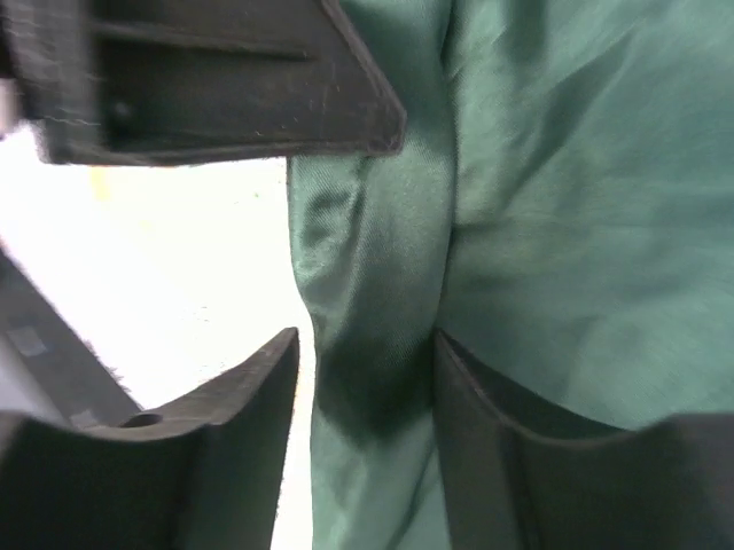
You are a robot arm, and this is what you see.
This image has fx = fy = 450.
Is the gap between the camera and the surface at column 639, row 320 smaller than 60 mm? (Y/N)

N.

Distance from camera to the surface at column 87, row 386: does it exceed 100 mm? (Y/N)

Y.

How far back from the lens is the surface at column 226, row 429 in mm?

73 mm.

Out of the surface at column 22, row 38 and the surface at column 688, row 197, which one is the farther away?

The surface at column 688, row 197.

Along the viewing direction, how far away is the surface at column 236, row 521 in mm?

79 mm.

Could you estimate how far the surface at column 294, row 148 is from the camera in mm?

111 mm.

